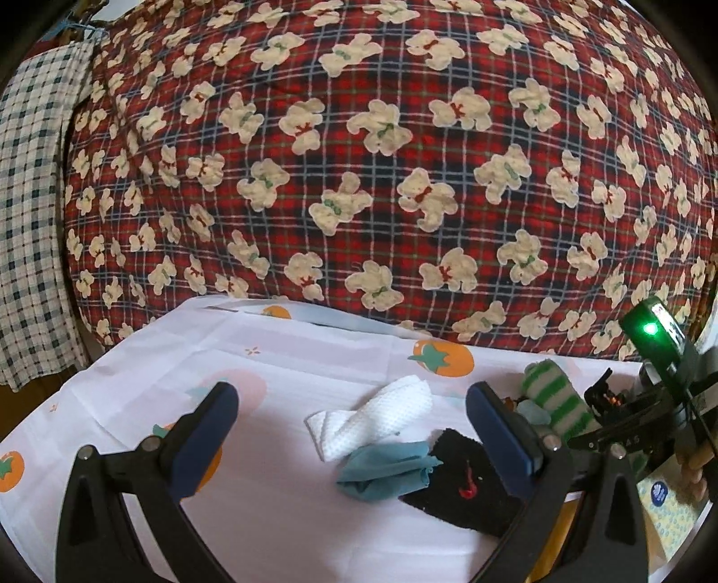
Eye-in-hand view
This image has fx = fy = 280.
From the viewpoint of this photo, the surface at (x=192, y=502) is thirteen centimetres away.
From the viewpoint of this photo, the white rag at pixel (x=382, y=414) is twenty-one centimetres away.
From the viewpoint of this photo, the teal cloth at pixel (x=385, y=469) is sixteen centimetres away.
From the viewpoint of this photo, the surface at (x=368, y=523) is fourteen centimetres away.
From the viewpoint of this photo, the surface at (x=255, y=463) is eighteen centimetres away.
From the viewpoint of this photo, the surface at (x=322, y=368) is thirty-one centimetres away.
